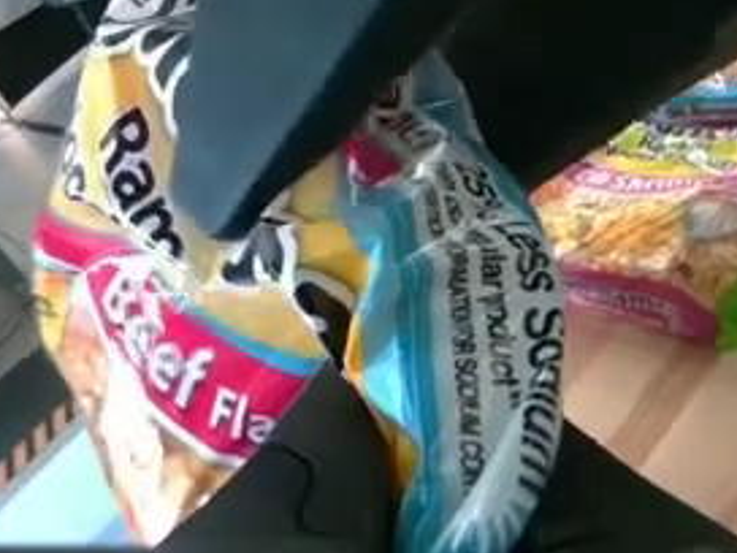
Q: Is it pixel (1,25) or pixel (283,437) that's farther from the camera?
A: pixel (1,25)
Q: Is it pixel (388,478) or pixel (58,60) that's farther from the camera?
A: pixel (58,60)
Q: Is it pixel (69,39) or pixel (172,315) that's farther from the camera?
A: pixel (69,39)
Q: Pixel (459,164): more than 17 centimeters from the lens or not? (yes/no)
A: no
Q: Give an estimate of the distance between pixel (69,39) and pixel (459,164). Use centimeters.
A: roughly 559.3 centimeters
